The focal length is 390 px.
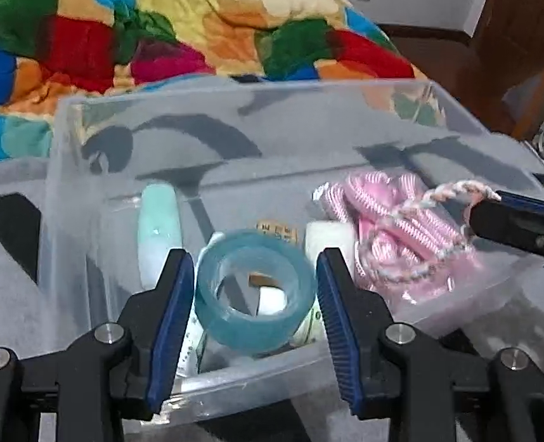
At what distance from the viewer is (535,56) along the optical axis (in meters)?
1.63

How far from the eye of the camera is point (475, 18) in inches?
78.65

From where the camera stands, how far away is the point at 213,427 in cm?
16.0

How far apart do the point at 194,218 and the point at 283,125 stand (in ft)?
0.27

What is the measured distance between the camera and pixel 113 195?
0.784ft

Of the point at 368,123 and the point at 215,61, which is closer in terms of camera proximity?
the point at 368,123

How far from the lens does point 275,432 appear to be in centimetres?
16.3

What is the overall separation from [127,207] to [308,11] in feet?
2.11

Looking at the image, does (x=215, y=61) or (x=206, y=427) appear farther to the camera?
(x=215, y=61)

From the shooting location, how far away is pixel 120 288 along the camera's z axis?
0.658 feet

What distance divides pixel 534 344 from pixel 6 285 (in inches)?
12.68

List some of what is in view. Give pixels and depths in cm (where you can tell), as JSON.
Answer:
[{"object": "clear plastic bin", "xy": [106, 158]}, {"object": "patchwork quilt", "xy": [144, 37], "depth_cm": 60.6}, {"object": "teal tape roll", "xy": [253, 299]}]

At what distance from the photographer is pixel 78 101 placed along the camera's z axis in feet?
0.60

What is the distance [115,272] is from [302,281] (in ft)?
0.42

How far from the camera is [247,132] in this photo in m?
0.24

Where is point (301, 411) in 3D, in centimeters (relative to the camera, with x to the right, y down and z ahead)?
(1.5, 9.2, 17.2)

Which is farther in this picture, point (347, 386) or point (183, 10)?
point (183, 10)

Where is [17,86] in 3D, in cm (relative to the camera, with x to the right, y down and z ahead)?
(-36.8, -18.1, 44.9)
